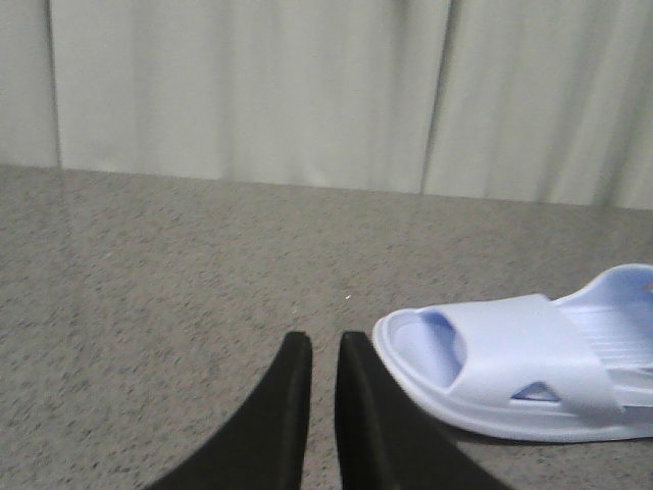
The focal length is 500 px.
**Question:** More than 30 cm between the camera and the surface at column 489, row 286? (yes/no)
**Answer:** Yes.

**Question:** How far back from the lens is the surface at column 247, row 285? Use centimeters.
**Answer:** Approx. 41 cm.

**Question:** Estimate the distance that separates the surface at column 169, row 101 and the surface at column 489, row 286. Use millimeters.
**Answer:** Approx. 392 mm.

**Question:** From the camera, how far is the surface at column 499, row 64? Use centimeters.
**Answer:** Approx. 62 cm.

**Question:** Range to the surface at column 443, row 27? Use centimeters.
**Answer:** Approx. 58 cm.

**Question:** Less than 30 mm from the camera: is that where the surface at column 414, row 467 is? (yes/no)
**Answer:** No.

